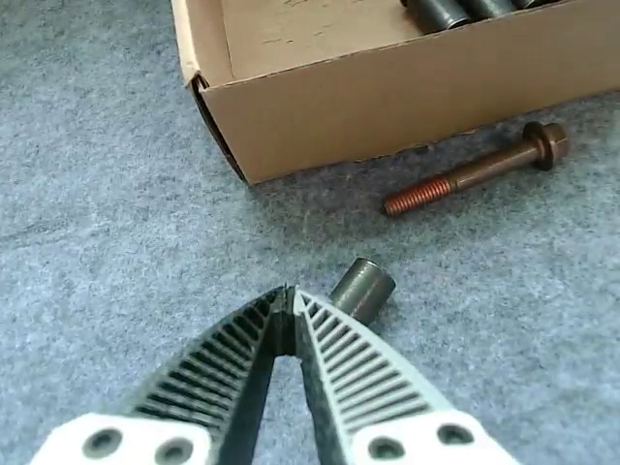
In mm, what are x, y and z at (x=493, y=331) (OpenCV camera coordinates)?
(65, 35, 154)

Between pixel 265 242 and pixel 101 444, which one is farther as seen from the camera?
pixel 265 242

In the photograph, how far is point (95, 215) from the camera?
203 millimetres

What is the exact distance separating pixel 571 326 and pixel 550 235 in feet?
0.113

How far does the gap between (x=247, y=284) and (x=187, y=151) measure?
0.249ft

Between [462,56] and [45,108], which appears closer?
[462,56]

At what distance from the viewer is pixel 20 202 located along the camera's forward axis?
8.40 inches

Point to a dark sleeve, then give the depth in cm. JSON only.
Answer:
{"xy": [364, 289], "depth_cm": 15.3}

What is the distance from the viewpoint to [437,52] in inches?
5.60

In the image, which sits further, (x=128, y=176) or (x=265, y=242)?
(x=128, y=176)

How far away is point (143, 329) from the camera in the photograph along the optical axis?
174mm

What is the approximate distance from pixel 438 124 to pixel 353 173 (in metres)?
0.040

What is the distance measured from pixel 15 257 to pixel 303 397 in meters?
0.148

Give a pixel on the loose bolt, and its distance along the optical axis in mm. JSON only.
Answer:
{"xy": [475, 172], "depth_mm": 173}

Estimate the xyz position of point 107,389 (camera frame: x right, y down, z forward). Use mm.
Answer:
(-77, 60, 166)

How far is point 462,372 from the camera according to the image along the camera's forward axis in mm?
150

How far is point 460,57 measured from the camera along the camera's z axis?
0.480ft

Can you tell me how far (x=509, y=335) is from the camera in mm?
153

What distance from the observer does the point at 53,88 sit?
0.802 feet
